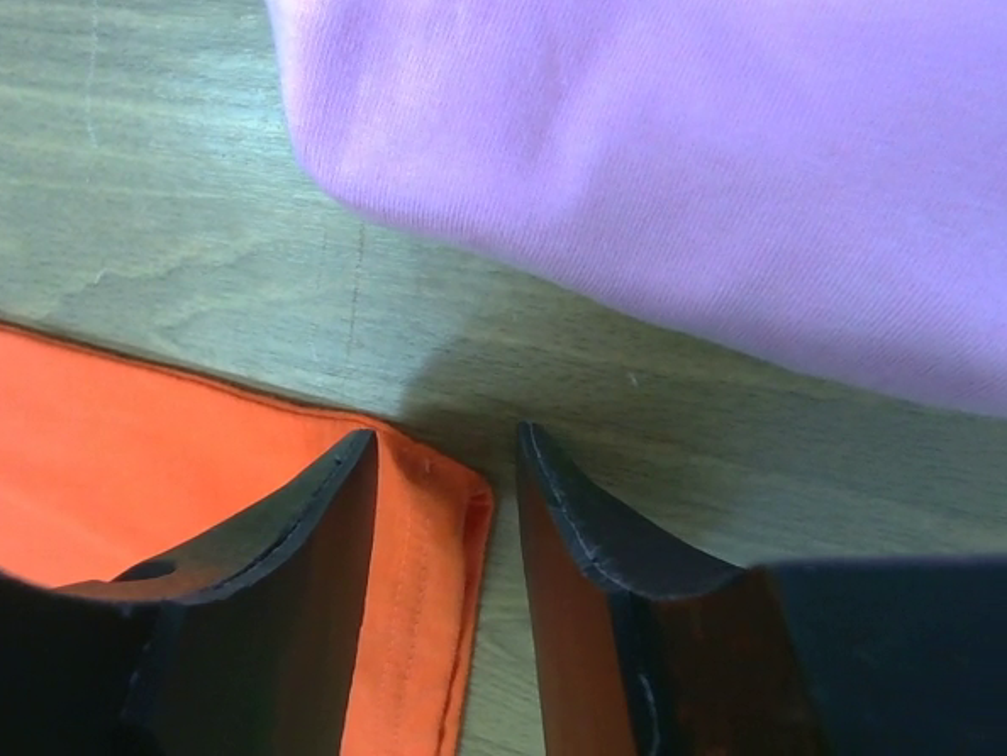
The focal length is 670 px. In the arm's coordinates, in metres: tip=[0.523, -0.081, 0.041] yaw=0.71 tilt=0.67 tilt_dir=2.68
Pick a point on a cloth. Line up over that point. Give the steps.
Cloth: at (741, 141)
Going straight down, the gripper lands at: (453, 430)
Gap right in the picture ≈ 0.054 m
Gap up in the picture ≈ 0.062 m
Picture right, in the arm's axes = (cos(yaw), sin(yaw)) = (cos(0.71), sin(0.71)) = (0.758, 0.652)
Picture up, in the arm's axes = (-sin(yaw), cos(yaw)) = (-0.652, 0.758)
Move = gap right * picture right + gap up * picture up = 0.054 * (0.758, 0.652) + 0.062 * (-0.652, 0.758) = (0.001, 0.082) m
New position = tip + move = (0.523, -0.081) + (0.001, 0.082) = (0.524, 0.001) m
Distance to move = sqrt(0.001^2 + 0.082^2) = 0.082 m
Lined up before the move (within 0.02 m)? 0.082 >= 0.02, so no
